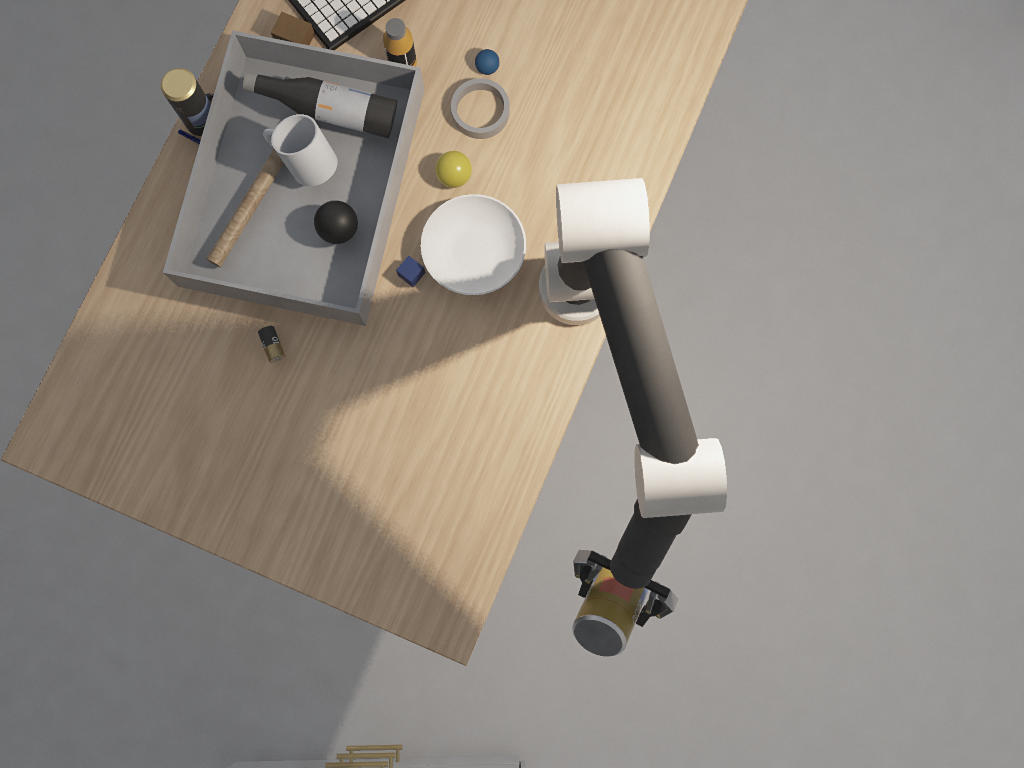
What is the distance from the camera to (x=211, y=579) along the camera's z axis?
252.3 centimetres

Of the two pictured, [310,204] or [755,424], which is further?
[755,424]

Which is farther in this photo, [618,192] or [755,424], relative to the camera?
[755,424]

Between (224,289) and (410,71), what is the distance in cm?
44.1

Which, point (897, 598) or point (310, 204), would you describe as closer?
point (310, 204)

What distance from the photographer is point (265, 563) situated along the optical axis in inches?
64.91

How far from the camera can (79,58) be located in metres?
2.775

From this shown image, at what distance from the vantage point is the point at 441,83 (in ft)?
5.893

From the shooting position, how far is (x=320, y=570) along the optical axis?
5.401 ft

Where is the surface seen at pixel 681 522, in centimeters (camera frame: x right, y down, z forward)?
(20.2, 16.5, 133.0)

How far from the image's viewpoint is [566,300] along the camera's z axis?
1.618 meters

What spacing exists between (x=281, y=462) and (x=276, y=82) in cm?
57.8

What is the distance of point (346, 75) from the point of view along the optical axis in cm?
179.1

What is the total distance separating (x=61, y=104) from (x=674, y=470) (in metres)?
2.113

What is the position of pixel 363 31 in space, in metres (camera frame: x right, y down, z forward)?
(-0.241, -0.573, 1.815)

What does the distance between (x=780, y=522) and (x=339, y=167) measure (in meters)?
1.346

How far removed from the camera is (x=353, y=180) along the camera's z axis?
176.2cm

